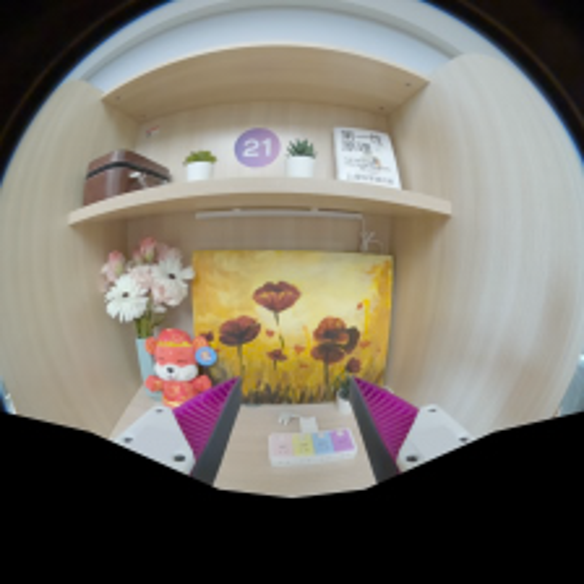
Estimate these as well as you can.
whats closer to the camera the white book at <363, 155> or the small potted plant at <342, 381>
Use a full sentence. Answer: Weighing the white book at <363, 155> against the small potted plant at <342, 381> for camera distance, the nearer is the white book.
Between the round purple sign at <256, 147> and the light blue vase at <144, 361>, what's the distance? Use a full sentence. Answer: The estimated distance from the light blue vase at <144, 361> to the round purple sign at <256, 147> is 61.4 cm.
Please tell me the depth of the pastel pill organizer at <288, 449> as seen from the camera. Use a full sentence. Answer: The camera is separated from the pastel pill organizer at <288, 449> by 38.3 cm.
